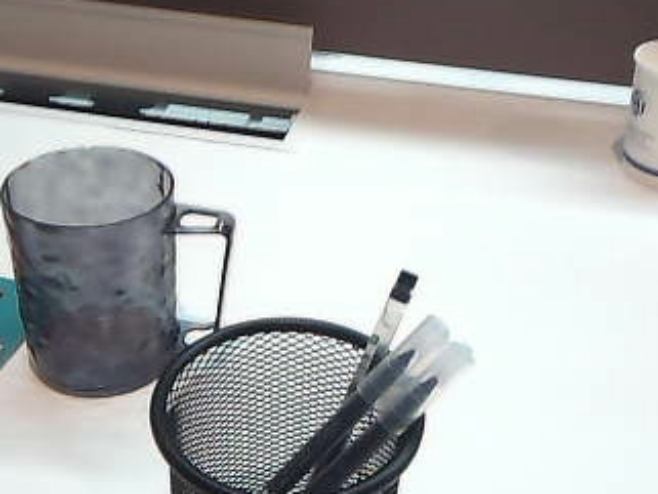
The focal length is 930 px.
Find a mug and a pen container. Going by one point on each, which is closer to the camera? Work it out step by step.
Mug: at (117, 265), depth ≈ 41.0 cm
Pen container: at (251, 390), depth ≈ 35.4 cm
Comparison: 35.4 < 41.0
Answer: pen container
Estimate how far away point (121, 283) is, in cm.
41.7
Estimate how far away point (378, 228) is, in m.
0.59
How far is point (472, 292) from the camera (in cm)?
53.4
